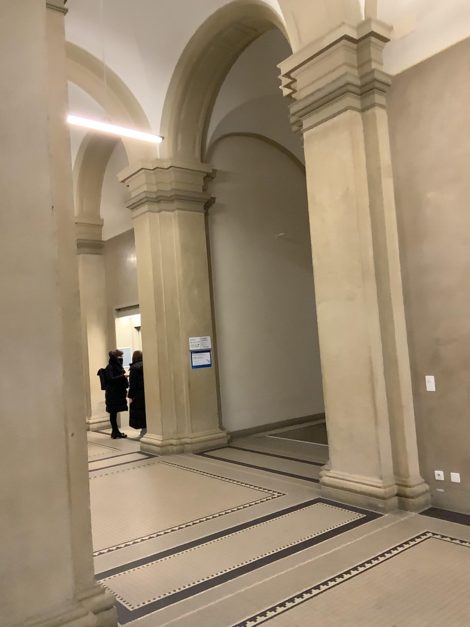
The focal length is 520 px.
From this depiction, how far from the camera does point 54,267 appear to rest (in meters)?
3.05

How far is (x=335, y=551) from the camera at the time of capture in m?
3.96

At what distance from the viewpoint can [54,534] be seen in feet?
9.58

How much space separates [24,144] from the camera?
3.02 m

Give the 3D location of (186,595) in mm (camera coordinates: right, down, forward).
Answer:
(-315, 1895, 3418)

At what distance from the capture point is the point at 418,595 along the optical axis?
3.27 m

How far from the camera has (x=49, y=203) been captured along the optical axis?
3.14 m

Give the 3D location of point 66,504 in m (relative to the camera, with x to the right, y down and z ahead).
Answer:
(-0.97, 1.14, 3.00)

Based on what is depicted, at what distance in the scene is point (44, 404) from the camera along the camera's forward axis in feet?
9.60

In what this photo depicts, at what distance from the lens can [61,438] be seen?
2979 millimetres

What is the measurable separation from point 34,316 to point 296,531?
2.86m

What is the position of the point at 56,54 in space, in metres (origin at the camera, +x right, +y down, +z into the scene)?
(-1.10, -1.56, 3.21)

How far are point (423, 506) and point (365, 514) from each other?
1.79ft

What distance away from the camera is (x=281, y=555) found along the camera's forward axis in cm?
394
